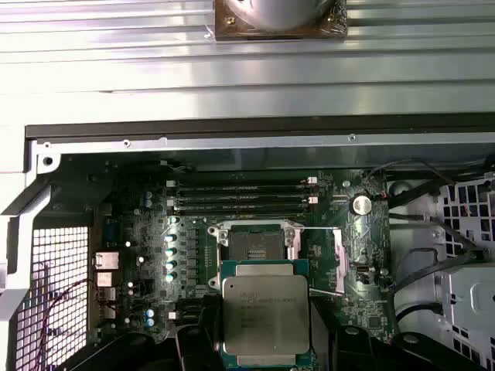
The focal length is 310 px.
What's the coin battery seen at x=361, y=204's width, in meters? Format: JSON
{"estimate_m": 0.024}
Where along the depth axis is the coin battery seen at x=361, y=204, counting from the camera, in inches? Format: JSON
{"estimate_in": 12.8}
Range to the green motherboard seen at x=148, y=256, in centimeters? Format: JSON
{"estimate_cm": 32.9}
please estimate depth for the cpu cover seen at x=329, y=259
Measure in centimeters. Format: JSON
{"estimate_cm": 32.5}
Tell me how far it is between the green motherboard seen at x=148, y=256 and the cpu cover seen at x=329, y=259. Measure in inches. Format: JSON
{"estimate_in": 7.6}
